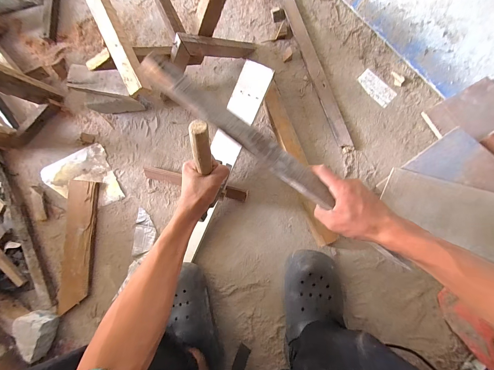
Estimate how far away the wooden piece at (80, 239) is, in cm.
61.1
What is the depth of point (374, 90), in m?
0.501
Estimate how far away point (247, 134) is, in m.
0.317
